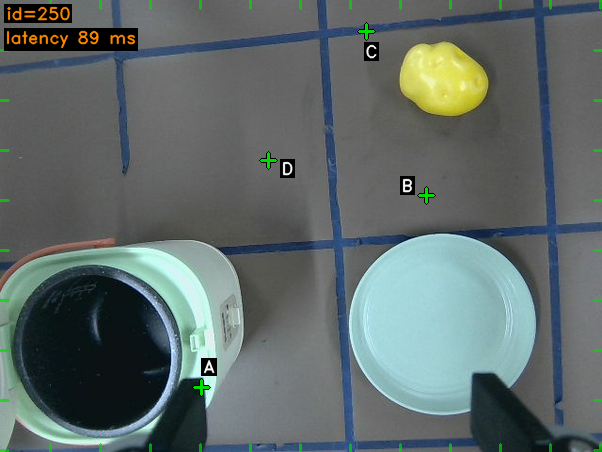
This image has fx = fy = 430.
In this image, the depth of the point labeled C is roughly 19.5 in.
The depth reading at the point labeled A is 5.6 in.
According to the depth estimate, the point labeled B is 19.6 in from the camera.
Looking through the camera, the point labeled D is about 20.1 in away.
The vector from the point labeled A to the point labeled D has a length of 15.3 in.
